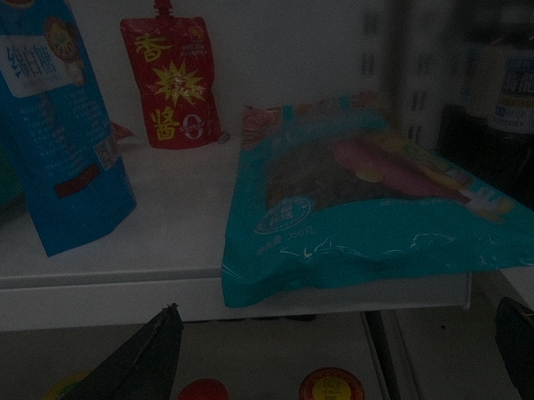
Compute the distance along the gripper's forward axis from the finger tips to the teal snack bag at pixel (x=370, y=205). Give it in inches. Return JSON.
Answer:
{"value_in": 5.6}
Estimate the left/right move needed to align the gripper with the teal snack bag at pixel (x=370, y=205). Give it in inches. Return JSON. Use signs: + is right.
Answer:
{"right_in": 1.4}
